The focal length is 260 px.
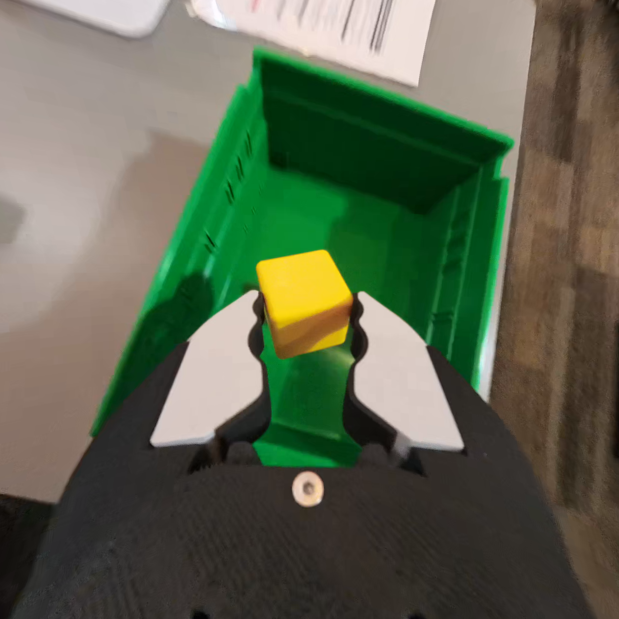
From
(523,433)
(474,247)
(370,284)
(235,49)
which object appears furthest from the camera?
(523,433)

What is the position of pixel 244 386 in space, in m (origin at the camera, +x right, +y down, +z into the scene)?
(-0.019, 0.023, 0.076)

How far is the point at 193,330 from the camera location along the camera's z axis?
21.1cm

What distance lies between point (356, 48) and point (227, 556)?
0.47 meters

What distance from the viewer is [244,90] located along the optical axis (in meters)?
0.18

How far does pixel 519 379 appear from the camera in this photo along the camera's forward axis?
40.82 inches

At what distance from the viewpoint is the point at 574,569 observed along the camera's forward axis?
94.8 centimetres

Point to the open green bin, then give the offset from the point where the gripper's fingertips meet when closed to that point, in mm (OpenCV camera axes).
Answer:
[462,214], offset (136, -77, 85)

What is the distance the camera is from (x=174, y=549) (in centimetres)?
4.3

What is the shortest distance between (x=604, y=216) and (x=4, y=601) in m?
2.05

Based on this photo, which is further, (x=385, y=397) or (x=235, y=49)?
(x=235, y=49)

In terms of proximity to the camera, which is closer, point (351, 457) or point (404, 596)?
point (404, 596)

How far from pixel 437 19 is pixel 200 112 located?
348 mm

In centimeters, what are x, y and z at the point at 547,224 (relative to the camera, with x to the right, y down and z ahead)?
(106.7, -38.1, 116.6)

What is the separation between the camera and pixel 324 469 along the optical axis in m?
0.05

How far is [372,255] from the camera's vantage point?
0.930 feet

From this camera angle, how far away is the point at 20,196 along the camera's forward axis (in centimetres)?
25.1

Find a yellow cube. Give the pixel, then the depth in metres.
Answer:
(303, 301), 0.123 metres

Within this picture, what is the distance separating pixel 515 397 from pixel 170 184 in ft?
4.29
